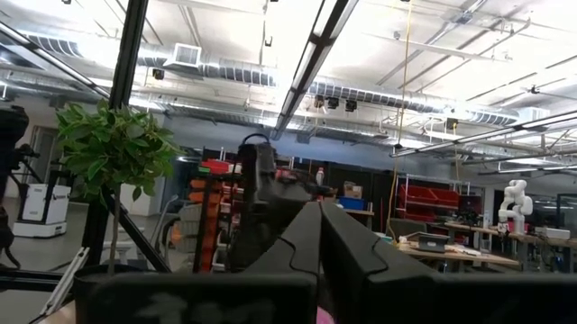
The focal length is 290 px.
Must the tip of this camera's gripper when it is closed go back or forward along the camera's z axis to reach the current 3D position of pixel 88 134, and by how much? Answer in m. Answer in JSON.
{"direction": "forward", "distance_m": 0.379}

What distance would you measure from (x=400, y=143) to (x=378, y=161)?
504mm

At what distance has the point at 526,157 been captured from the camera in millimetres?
4901

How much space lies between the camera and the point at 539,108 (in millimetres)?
4246

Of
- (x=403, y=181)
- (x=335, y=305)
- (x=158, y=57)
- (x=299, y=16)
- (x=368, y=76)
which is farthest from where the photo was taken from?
(x=403, y=181)

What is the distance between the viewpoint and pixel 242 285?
1.36 inches

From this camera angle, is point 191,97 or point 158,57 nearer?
point 158,57

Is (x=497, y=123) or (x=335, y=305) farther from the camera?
(x=497, y=123)

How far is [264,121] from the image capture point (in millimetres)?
5086

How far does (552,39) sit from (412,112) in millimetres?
1971

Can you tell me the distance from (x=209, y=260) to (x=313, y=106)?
10.418 feet

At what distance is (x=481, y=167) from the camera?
5078 millimetres

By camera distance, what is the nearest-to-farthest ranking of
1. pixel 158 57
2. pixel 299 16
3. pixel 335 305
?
pixel 335 305 → pixel 299 16 → pixel 158 57

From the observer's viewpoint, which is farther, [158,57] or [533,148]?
[533,148]

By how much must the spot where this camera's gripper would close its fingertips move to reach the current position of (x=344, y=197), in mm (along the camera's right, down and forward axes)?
(831, 501, 4323)

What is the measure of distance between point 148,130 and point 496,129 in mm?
5663

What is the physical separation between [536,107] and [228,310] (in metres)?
5.690

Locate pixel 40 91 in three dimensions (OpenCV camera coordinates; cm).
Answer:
(-399.3, -115.6, 462.3)

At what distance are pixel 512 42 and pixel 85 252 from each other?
4.081m

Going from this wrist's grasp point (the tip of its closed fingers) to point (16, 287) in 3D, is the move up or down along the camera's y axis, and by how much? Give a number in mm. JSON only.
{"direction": "down", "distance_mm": 265}

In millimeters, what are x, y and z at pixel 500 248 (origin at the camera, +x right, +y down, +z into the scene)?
(2250, 911, 3074)

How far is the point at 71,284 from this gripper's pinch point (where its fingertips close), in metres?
0.746

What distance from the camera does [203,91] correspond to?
4.851m

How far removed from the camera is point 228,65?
3661 millimetres

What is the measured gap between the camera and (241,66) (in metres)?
3.679

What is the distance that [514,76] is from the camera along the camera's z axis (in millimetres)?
3688

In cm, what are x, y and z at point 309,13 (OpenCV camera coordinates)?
(20.6, -152.5, 295.7)
